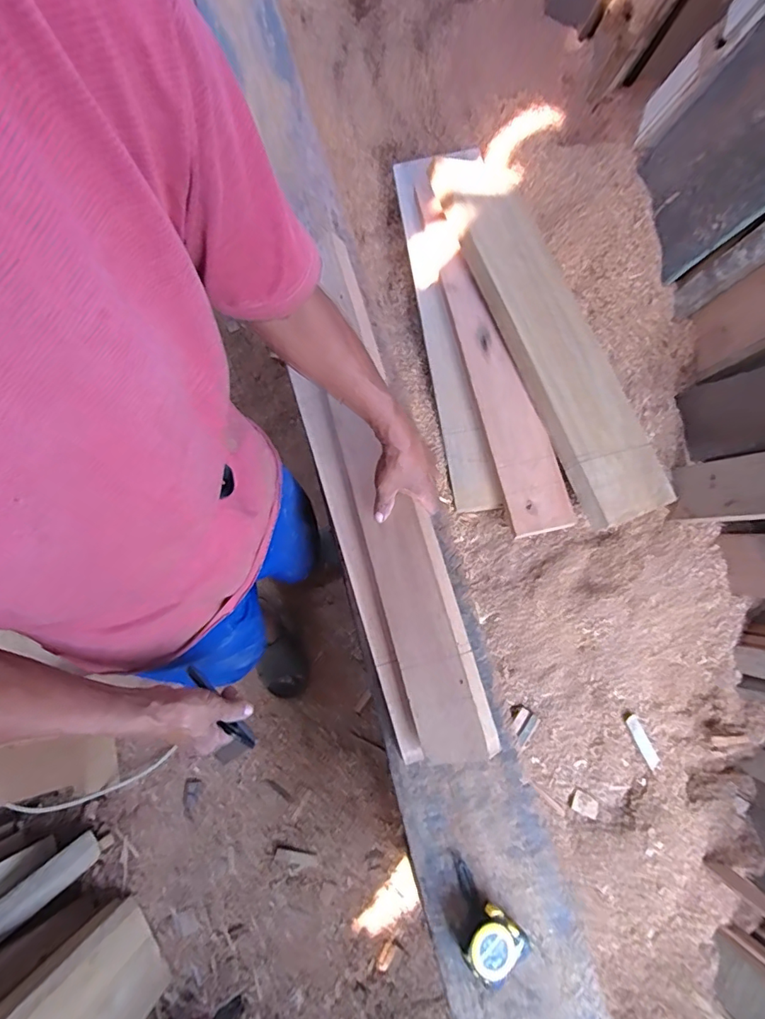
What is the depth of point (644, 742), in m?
0.871
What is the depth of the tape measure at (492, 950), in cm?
59.9
